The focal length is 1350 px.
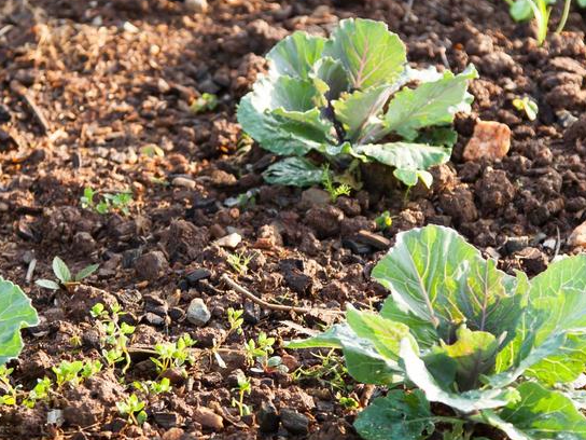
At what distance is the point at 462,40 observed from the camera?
4.35 meters

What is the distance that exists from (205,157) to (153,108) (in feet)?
0.93

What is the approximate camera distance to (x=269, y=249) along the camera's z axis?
3668 millimetres

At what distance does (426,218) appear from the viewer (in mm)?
3735

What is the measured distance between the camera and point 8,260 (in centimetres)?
372

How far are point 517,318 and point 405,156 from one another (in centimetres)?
75

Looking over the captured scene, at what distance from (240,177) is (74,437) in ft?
3.35

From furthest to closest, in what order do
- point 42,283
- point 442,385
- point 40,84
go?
1. point 40,84
2. point 42,283
3. point 442,385

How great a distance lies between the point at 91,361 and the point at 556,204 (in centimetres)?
136

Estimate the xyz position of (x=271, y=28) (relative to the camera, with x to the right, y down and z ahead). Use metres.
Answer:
(-0.07, -0.62, 4.36)

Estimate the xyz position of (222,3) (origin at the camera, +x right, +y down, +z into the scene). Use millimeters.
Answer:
(-239, -734, 4561)

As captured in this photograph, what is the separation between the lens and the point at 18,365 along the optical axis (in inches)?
134

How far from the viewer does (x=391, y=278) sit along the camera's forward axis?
315cm

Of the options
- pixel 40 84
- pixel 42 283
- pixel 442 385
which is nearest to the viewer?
pixel 442 385

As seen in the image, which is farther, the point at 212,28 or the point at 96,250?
the point at 212,28

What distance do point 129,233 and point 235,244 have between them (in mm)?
306

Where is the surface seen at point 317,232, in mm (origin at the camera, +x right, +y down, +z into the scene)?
(68, 33, 3733)

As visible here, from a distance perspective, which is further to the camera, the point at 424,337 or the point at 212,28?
the point at 212,28

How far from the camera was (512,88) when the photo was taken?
4170 mm

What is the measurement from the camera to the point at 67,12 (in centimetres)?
459

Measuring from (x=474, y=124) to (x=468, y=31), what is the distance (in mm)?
496

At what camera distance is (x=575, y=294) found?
2989 millimetres

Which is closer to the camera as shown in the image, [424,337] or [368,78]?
[424,337]
